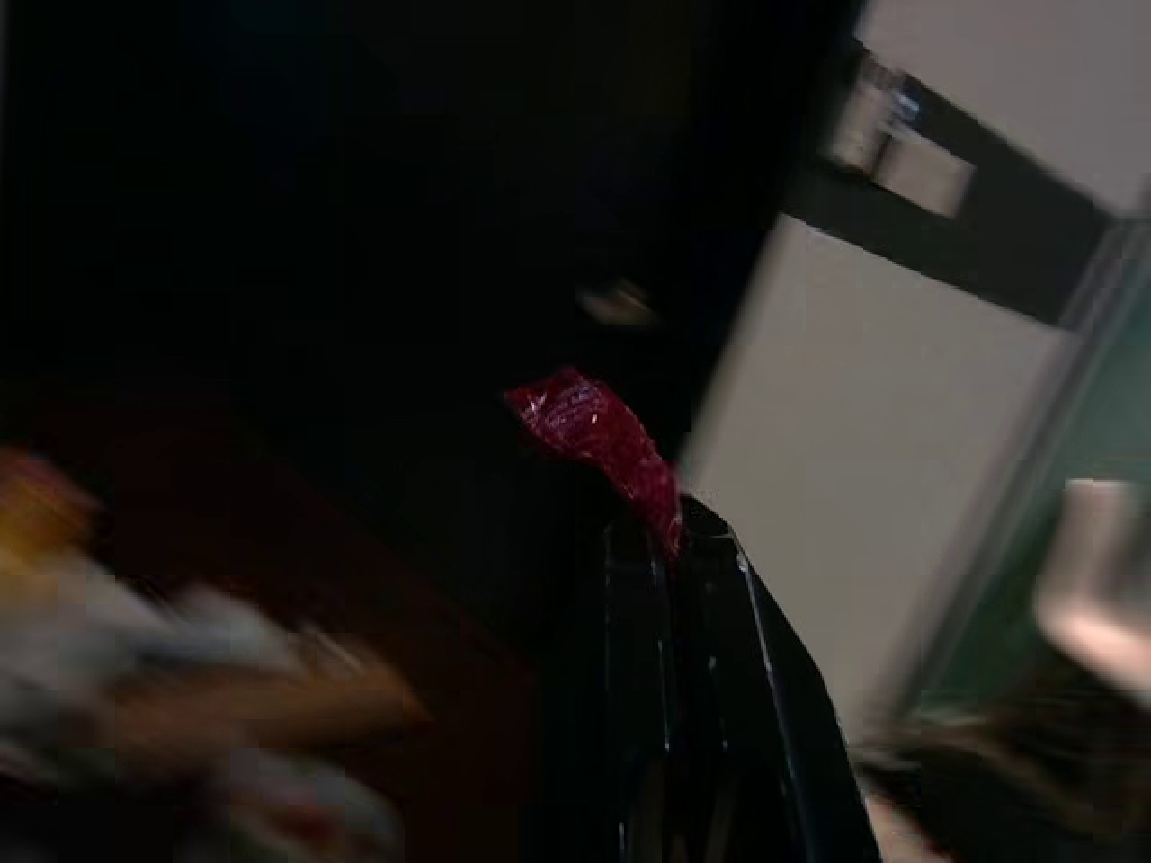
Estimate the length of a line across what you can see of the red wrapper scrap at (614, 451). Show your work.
Actual size ≈ 2.6 cm
Opposite edges: (538, 382), (680, 511)
Size in pixels = √((680 - 538)² + (511 - 382)²) = 192 px
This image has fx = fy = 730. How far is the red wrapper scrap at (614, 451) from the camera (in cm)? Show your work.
Depth = focal length × actual size / size in pixels = 730 × 2.6 / 192 = 9.9 cm
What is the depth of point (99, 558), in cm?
42.4
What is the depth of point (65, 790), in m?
0.274
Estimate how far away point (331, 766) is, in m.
0.326
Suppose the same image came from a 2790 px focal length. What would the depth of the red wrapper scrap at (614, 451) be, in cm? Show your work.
Depth = focal length × actual size / size in pixels = 2790 × 2.6 / 192 = 37.8 cm
